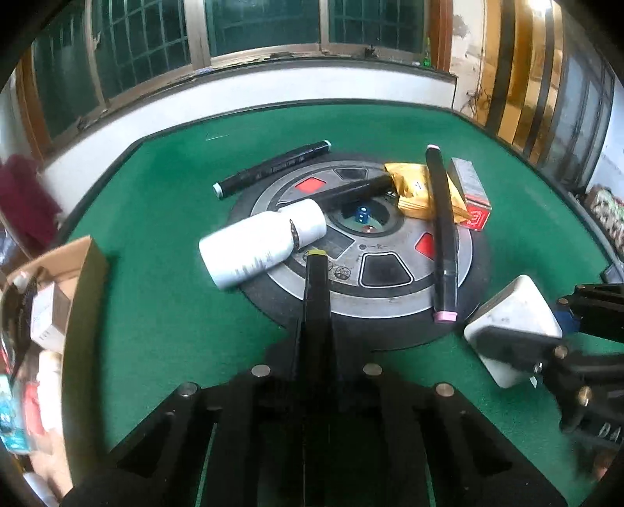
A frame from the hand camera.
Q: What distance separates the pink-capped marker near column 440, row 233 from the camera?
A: 15.0 centimeters.
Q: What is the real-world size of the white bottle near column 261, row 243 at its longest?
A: 8.3 centimeters.
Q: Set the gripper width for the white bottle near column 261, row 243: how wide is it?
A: 3.6 centimeters.
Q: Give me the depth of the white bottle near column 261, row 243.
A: 14.2 centimeters.
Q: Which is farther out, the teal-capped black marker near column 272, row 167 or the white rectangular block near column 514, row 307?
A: The teal-capped black marker.
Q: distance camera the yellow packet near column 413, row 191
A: 18.5 centimeters.
